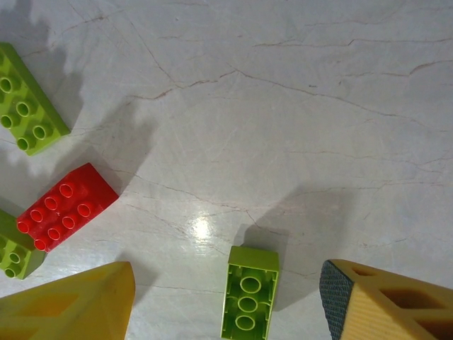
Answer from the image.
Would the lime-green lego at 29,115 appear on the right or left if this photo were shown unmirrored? Left
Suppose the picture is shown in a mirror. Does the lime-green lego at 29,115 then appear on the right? Yes
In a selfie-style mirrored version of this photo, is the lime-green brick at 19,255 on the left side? No
